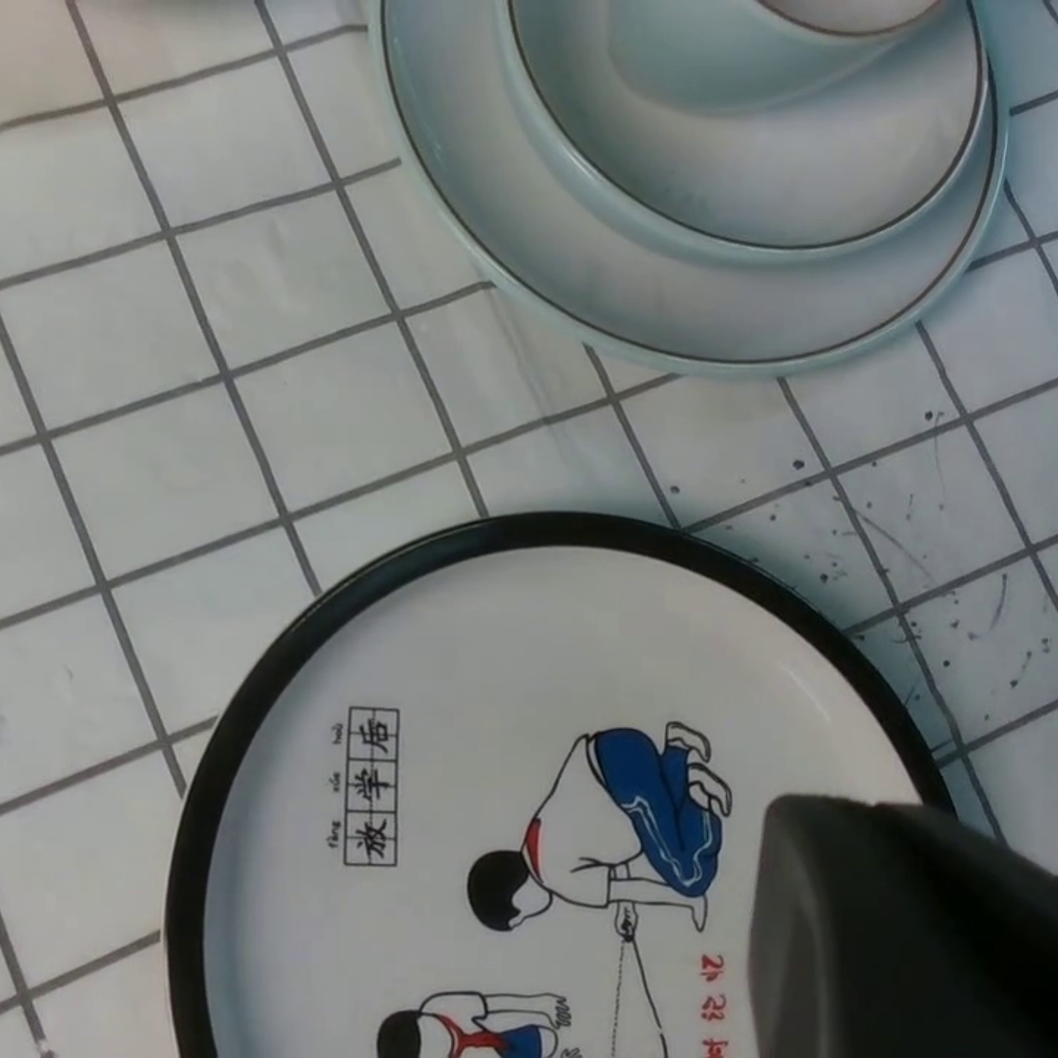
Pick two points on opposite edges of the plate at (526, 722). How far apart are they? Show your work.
Actual span ≈ 17.8 cm
Opposite edges: (193, 786), (942, 786)
Span in the image = 942 - 193 = 749 px
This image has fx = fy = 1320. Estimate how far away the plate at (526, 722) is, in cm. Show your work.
Depth = focal length · actual span / span in the image = 1320 · 17.8 / 749 = 31.4 cm
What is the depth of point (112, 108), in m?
0.343
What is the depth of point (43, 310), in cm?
32.7
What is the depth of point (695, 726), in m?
0.328
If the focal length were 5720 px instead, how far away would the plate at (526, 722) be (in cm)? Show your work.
Depth = focal length · actual span / span in the image = 5720 · 17.8 / 749 = 135.9 cm
